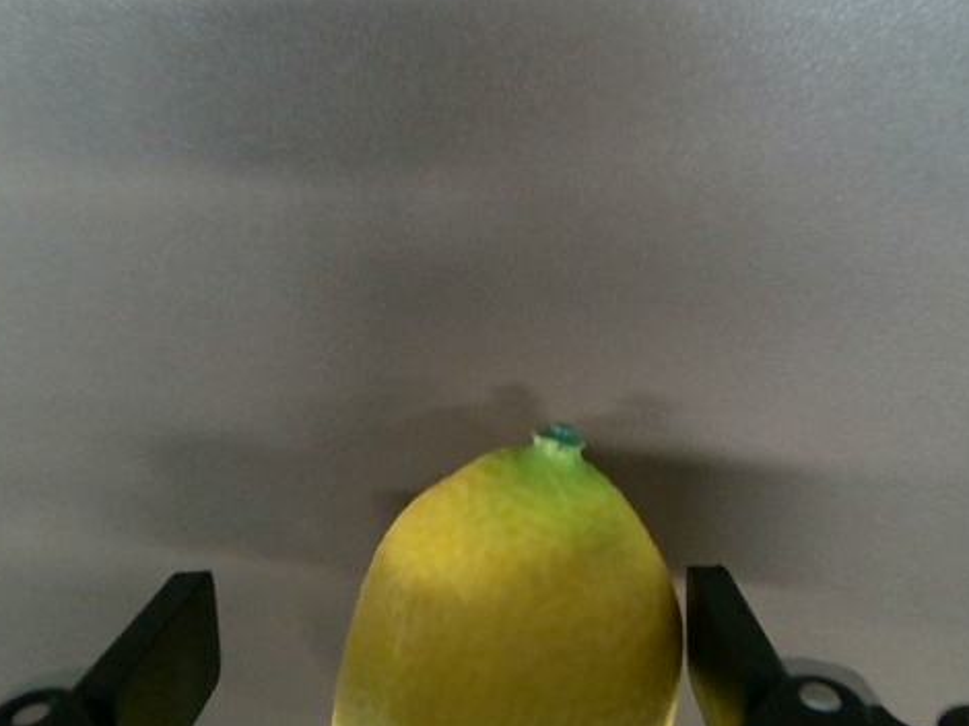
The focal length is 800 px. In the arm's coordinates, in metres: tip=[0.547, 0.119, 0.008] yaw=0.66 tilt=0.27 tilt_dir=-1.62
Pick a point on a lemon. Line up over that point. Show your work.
Lemon: pixel (512, 646)
Spot straight below the gripper: (453, 580)
Gap right in the picture ≈ 0.018 m
Gap up in the picture ≈ 0.018 m, ignoring height (the point only appears below the landing spot because of the viewpoint)
Picture right, in the arm's axes = (cos(yaw), sin(yaw)) = (cos(0.66), sin(0.66)) = (0.790, 0.613)
Picture up, in the arm's axes = (-sin(yaw), cos(yaw)) = (-0.613, 0.790)
Move = gap right × picture right + gap up × picture up = 0.018 × (0.790, 0.613) + 0.018 × (-0.613, 0.790) = (0.003, 0.025) m
Target = tip + move = (0.547, 0.119) + (0.003, 0.025) = (0.550, 0.144) m
Distance to move = √(0.003² + 0.025²) = 0.025 m
Lined up to begin with (within 0.02 m)? 0.025 ≥ 0.02, so no
